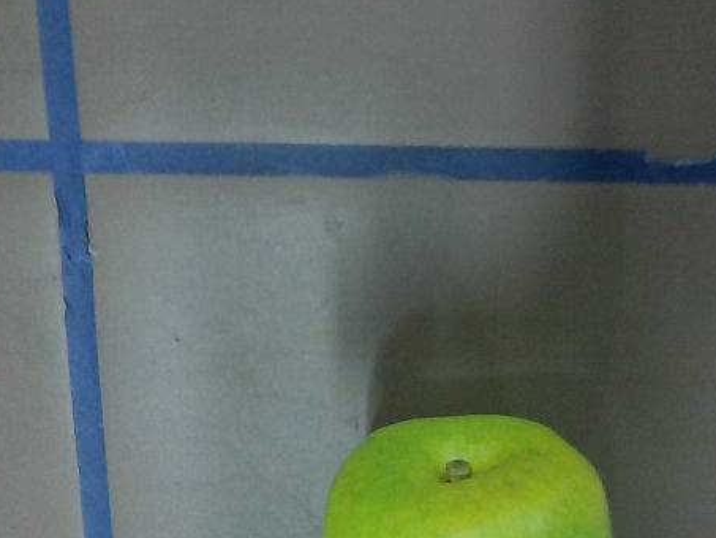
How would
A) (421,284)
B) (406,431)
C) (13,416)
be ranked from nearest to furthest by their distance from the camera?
(406,431) < (421,284) < (13,416)

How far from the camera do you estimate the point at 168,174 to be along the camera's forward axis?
0.752ft

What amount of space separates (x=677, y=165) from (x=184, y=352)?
162 millimetres

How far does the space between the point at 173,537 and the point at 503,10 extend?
19.9 cm

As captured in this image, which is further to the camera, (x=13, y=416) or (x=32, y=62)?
(x=13, y=416)

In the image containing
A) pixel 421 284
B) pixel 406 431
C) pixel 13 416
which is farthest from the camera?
pixel 13 416

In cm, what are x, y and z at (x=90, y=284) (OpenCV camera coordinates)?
(-8.4, 0.5, 23.8)

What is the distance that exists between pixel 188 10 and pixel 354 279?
0.091m

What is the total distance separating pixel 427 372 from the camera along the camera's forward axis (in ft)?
0.759

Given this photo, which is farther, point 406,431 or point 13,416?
point 13,416

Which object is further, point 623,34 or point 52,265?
point 52,265

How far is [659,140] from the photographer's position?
0.211 m

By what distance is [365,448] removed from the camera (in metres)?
0.203

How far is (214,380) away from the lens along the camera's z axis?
0.239 m

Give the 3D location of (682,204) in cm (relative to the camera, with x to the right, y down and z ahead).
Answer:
(9.7, -1.9, 21.4)

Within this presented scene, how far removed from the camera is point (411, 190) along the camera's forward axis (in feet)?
0.728

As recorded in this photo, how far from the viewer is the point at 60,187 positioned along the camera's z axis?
0.234 meters

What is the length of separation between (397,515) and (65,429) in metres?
0.127

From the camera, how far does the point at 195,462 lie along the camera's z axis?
24.5 centimetres

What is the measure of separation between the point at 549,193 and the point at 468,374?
0.061 meters

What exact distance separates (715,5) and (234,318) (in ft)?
0.554

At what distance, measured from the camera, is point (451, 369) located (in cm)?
23.0

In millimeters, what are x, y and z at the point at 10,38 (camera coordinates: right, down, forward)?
(-101, -67, 228)
